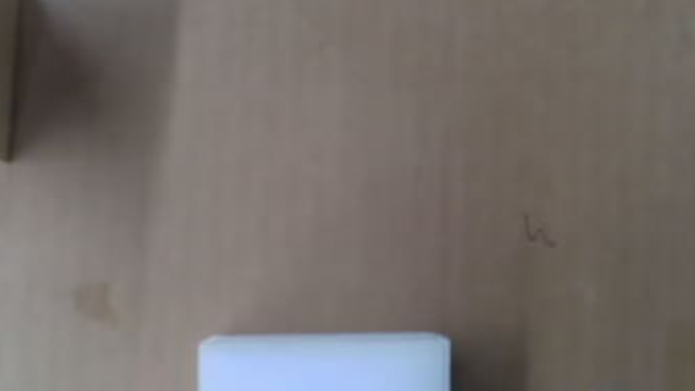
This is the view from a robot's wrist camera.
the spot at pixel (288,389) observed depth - 24.9 centimetres
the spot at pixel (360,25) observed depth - 29.3 centimetres
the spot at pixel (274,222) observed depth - 28.7 centimetres
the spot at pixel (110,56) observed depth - 29.2 centimetres
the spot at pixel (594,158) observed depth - 29.0 centimetres
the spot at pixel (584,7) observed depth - 29.4 centimetres
